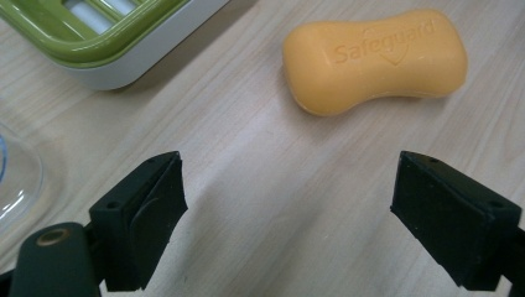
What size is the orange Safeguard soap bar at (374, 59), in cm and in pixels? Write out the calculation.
Physical span ≈ 9.4 cm
Edge pixels: (285, 75), (462, 45)
Span in the image = √((462 - 285)² + (75 - 45)²) = 180 px
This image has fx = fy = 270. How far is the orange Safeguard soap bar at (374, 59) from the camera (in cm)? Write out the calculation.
Distance from the camera = focal length × physical span / span in the image = 270 × 9.4 / 180 = 14.1 cm
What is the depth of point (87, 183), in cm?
12.7
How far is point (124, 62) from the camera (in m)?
0.12
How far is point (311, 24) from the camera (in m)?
0.14
